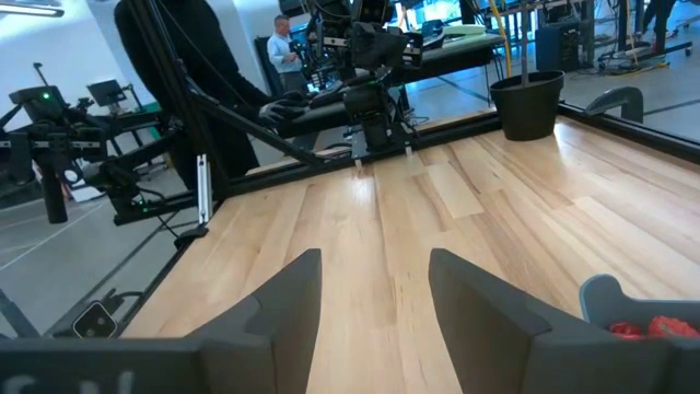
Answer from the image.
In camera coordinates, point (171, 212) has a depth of 84.2 cm.
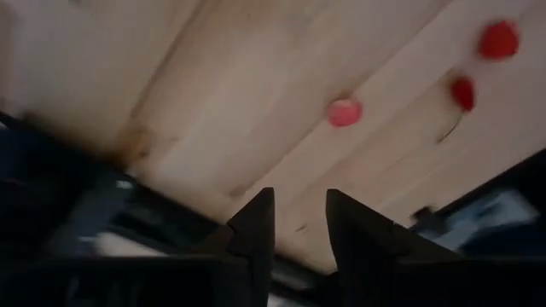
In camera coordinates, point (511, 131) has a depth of 26.7 cm.
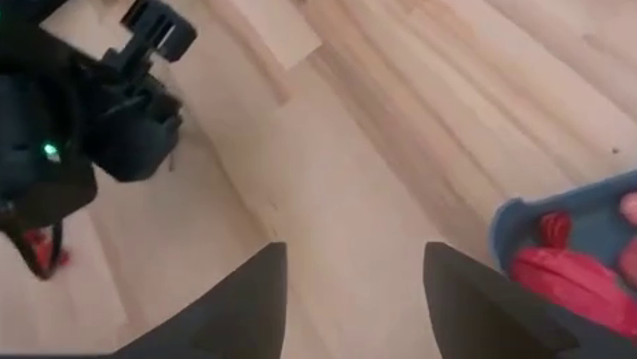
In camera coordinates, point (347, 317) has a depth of 31.3 cm.
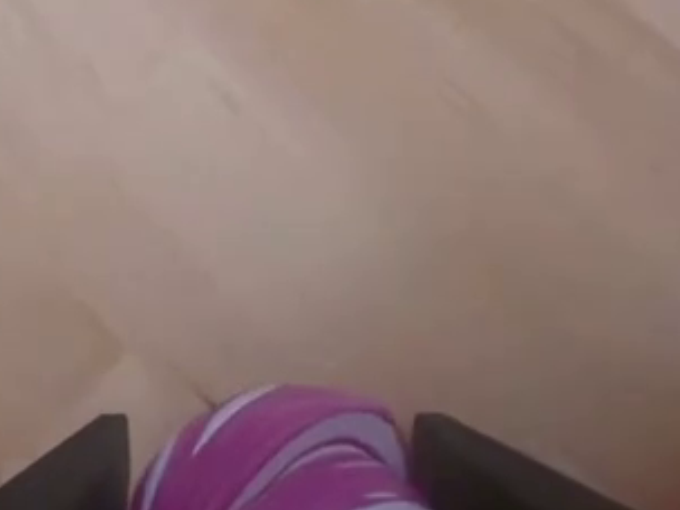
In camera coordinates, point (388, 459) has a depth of 9.7 cm.
